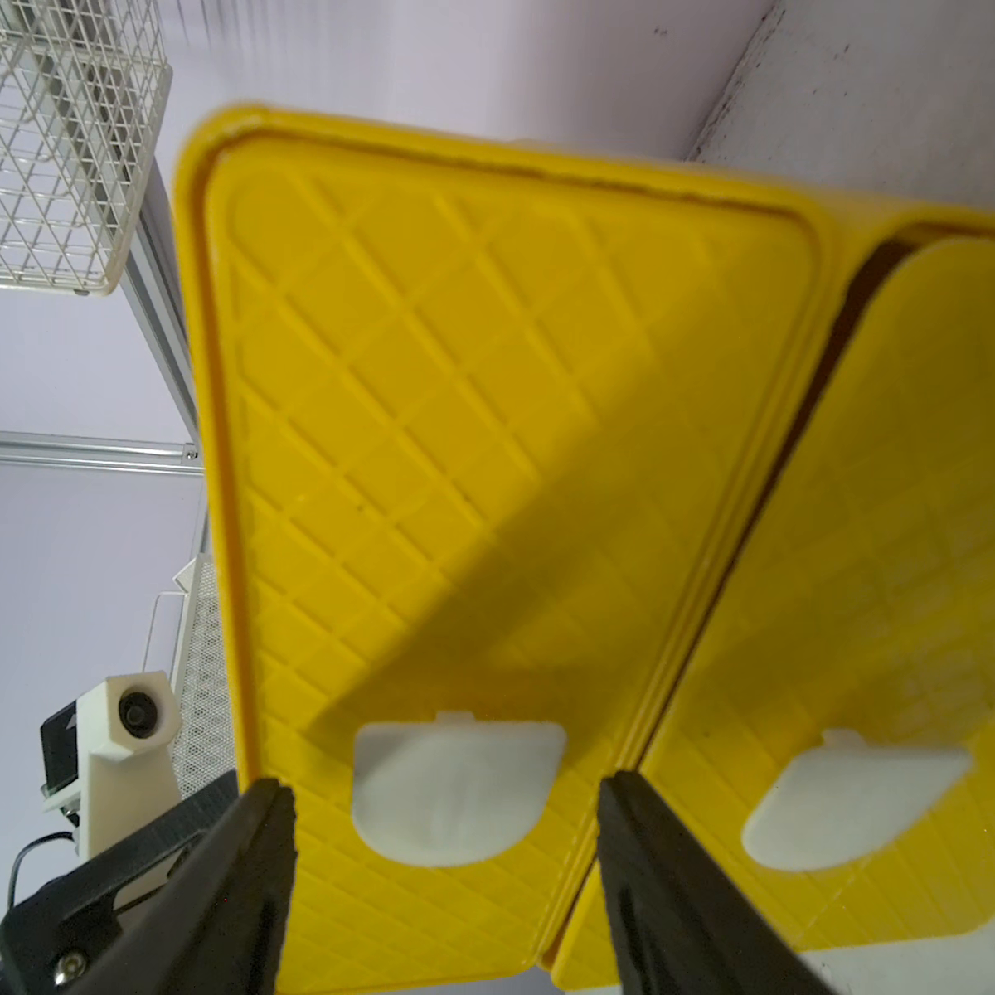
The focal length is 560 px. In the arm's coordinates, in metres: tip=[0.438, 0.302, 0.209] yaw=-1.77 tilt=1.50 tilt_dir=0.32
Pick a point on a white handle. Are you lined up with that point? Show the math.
White handle: at (458, 800)
Going straight down, the gripper lands at: (515, 805)
Gap right in the image ≈ -0.001 m
Gap up in the image ≈ 0.000 m
Image right, in the arm's axes = (cos(yaw), sin(yaw)) = (cos(-1.77), sin(-1.77)) = (-0.198, -0.980)
Image up, in the arm's axes = (-sin(yaw), cos(yaw)) = (0.980, -0.198)
Move = gap right * image right + gap up * image up = -0.001 * (-0.198, -0.980) + 0.000 * (0.980, -0.198) = (0.000, 0.001) m
Target = tip + move = (0.438, 0.302) + (0.000, 0.001) = (0.438, 0.303) m
Length of the move = sqrt(0.000^2 + 0.001^2) = 0.001 m
Lined up (within 0.02 m)? 0.001 < 0.02, so yes
